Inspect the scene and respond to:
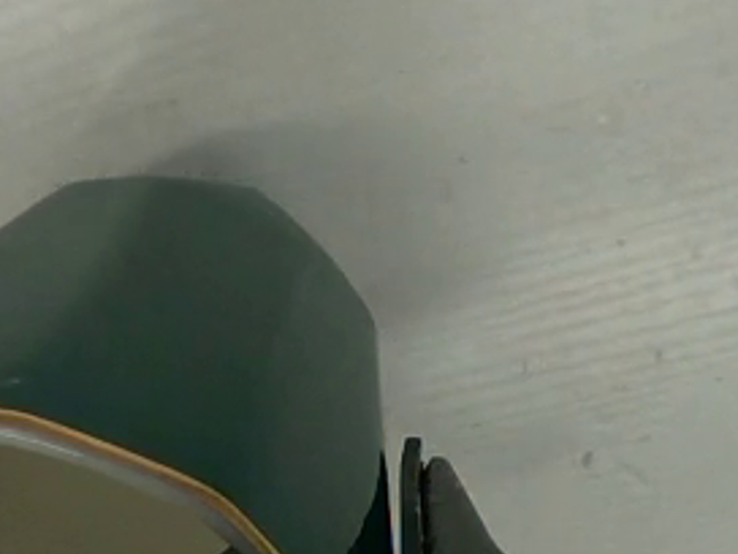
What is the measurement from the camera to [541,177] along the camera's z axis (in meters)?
0.21

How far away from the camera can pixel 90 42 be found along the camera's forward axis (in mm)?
204

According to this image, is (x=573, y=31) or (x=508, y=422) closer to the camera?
(x=573, y=31)

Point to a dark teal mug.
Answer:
(126,335)

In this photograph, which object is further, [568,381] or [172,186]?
[568,381]

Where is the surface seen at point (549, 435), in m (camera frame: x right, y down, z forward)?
(0.039, 0.034, 0.224)

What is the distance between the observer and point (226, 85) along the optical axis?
20.6 centimetres

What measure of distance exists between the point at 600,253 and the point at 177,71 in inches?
3.55

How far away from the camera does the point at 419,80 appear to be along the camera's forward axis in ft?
0.67

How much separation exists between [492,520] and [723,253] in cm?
7.6

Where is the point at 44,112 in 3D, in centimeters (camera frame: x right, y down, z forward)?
(-6.2, -3.1, 20.8)

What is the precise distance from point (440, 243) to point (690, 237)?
1.99 inches

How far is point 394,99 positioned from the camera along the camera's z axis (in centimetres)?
20.6

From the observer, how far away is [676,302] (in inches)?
8.48

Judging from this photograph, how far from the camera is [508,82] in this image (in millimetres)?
205

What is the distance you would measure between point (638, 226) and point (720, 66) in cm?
3.4

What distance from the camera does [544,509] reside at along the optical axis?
0.751 feet
